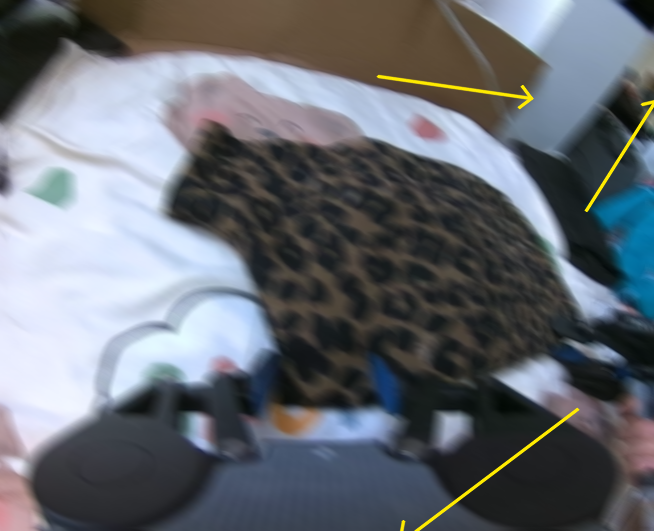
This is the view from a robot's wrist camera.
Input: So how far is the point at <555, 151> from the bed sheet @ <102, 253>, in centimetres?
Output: Roughly 79.3cm in a straight line.
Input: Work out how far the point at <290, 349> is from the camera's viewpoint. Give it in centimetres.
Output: Depth: 14.9cm.
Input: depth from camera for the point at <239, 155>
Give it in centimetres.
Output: The camera is 21.8cm from the point at <239, 155>.
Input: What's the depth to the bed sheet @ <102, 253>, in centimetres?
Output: 15.0cm from the camera.
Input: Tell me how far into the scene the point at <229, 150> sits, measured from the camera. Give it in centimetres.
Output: About 21.4cm from the camera.
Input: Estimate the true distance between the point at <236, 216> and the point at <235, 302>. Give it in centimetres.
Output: roughly 5.1cm
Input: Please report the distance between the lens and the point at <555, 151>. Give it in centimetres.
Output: That's 48.4cm.
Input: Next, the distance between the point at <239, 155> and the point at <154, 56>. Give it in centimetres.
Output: Straight line: 28.1cm.
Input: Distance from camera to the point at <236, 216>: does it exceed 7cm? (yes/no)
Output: yes
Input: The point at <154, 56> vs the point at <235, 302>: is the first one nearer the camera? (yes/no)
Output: no
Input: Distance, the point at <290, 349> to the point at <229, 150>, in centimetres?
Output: They're about 16.6cm apart.
